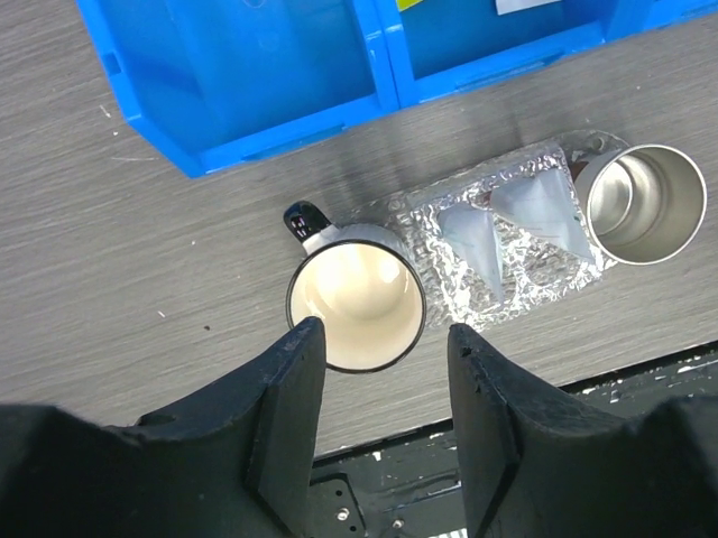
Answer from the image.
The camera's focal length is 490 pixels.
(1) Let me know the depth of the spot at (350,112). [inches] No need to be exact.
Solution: 13 inches.
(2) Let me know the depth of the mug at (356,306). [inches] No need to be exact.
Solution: 16 inches.
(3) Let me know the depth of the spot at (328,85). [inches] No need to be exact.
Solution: 15 inches.
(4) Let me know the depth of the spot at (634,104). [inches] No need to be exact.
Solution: 14 inches.
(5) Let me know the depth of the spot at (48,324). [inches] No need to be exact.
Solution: 17 inches.
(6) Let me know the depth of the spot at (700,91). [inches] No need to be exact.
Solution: 14 inches.
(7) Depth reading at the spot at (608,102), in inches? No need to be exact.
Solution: 14 inches.
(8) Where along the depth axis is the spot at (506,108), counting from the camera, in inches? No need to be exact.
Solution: 15 inches.
